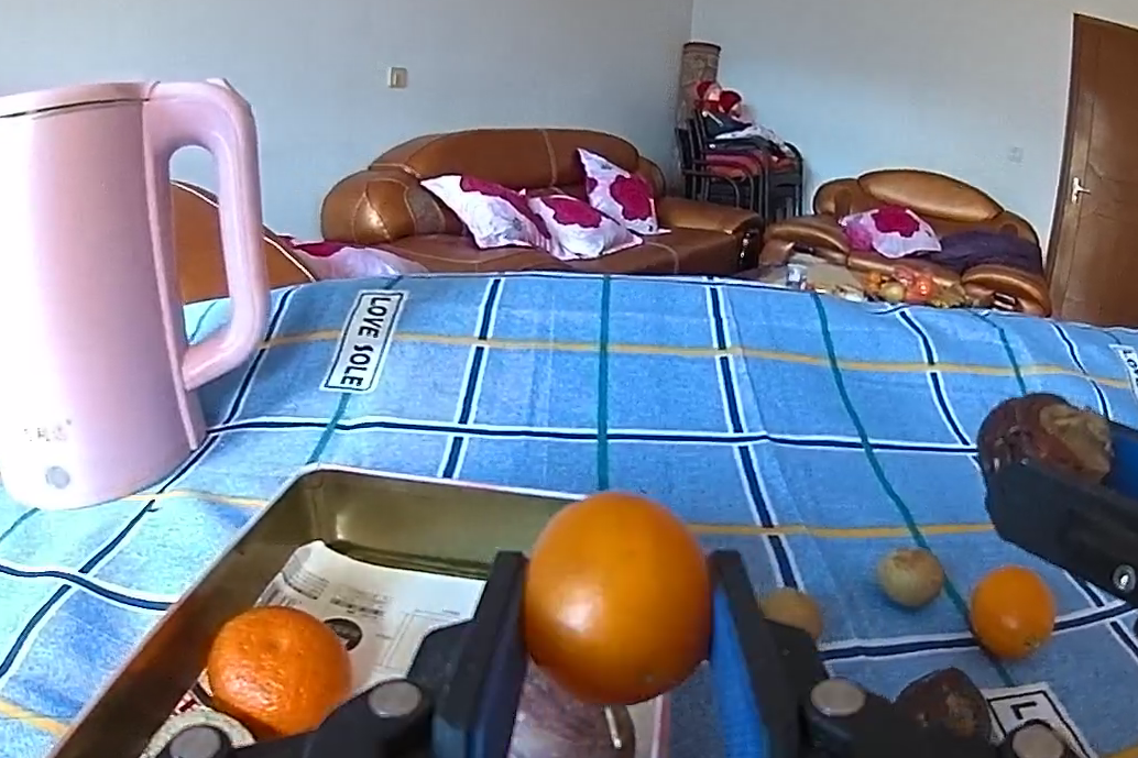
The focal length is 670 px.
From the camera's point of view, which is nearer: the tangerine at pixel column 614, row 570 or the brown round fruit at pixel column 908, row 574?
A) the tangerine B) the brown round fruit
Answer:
A
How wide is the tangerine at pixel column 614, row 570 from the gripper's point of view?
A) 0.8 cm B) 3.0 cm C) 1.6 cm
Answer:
B
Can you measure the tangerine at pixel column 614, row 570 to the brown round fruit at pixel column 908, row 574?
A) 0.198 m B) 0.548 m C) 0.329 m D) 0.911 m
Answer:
A
